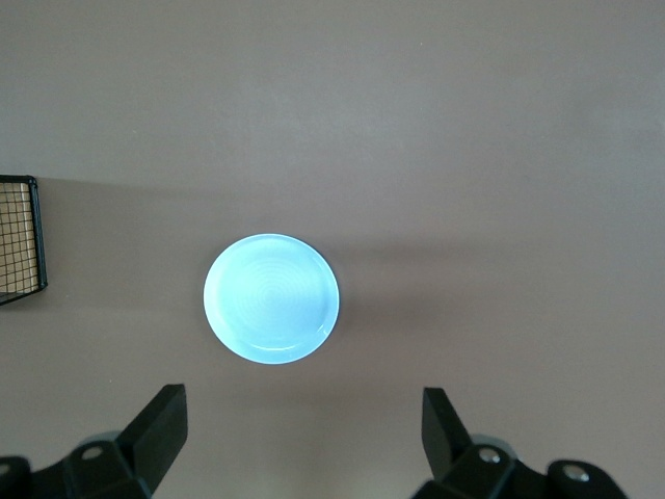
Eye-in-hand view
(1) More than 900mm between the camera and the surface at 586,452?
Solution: No.
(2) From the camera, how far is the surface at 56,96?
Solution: 522mm.
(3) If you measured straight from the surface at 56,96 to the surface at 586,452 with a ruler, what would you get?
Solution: 907mm.
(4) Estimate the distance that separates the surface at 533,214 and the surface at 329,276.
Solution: 289mm.
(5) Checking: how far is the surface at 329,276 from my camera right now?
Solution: 555mm.
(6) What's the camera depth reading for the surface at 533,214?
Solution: 544mm.
